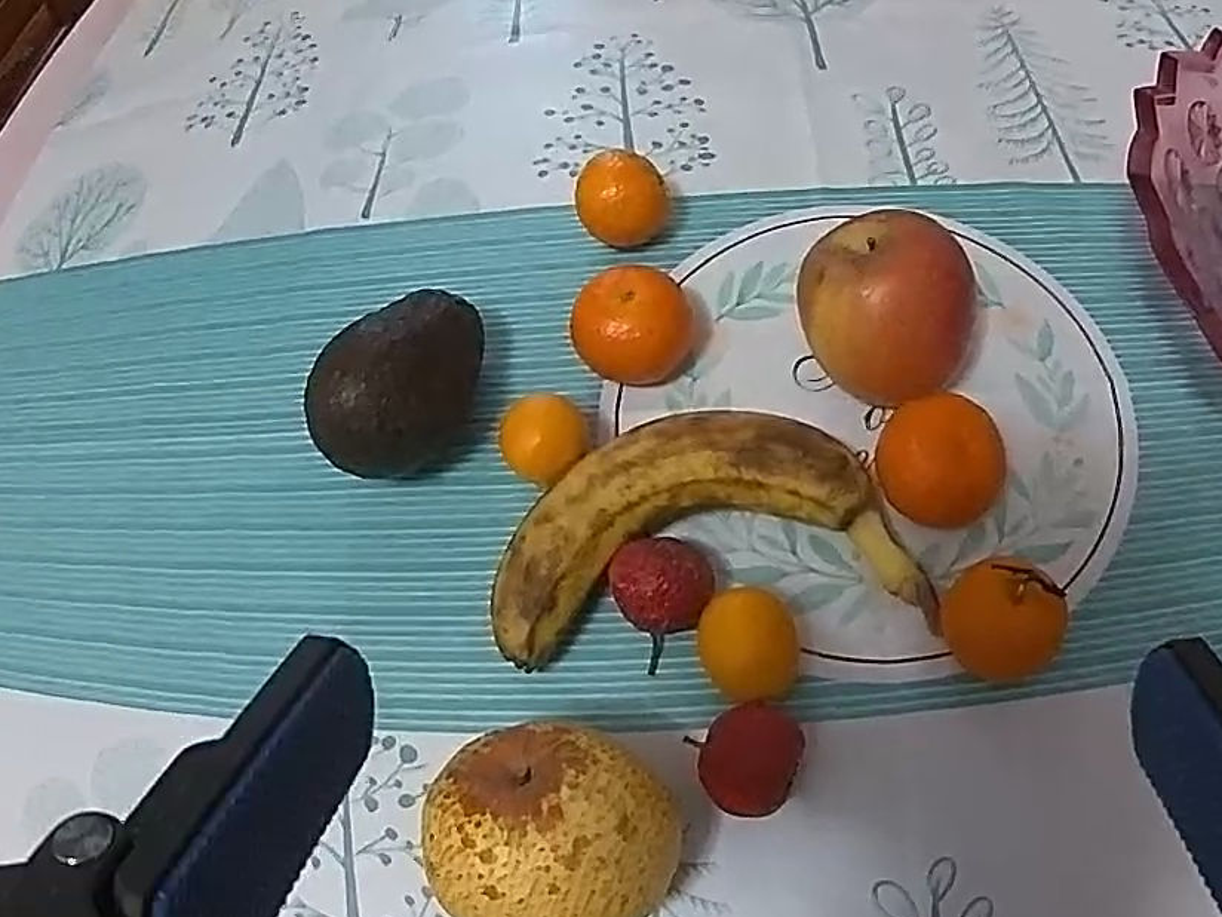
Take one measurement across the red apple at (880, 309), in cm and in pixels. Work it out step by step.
Physical span ~ 6.6 cm
Edges: (804, 334), (977, 279)
Span in the image = sqrt((977 - 804)**2 + (334 - 279)**2) = 182 px
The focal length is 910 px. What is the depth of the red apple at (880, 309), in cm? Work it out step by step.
Distance = focal length * physical span / span in the image = 910 * 6.6 / 182 = 33.0 cm
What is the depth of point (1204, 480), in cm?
32.2
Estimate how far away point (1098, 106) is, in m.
0.438
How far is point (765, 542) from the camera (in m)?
0.315
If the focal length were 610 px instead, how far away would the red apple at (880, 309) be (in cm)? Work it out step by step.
Distance = focal length * physical span / span in the image = 610 * 6.6 / 182 = 22.1 cm
